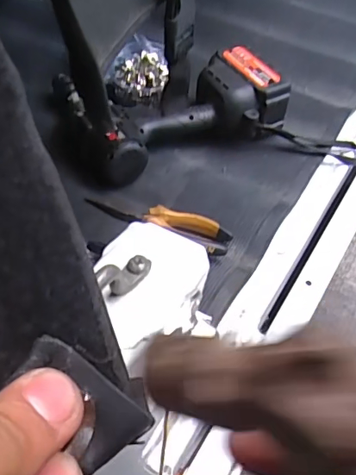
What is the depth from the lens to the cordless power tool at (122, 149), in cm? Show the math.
Edge pixels: (72, 134), (289, 97)
Real size across the view ≈ 28.3 cm
Size in the image = √((289 - 72)² + (134 - 97)²) = 220 px
Focal length ≈ 490 px
Distance = focal length × real size / size in the image = 490 × 28.3 / 220 = 63.0 cm
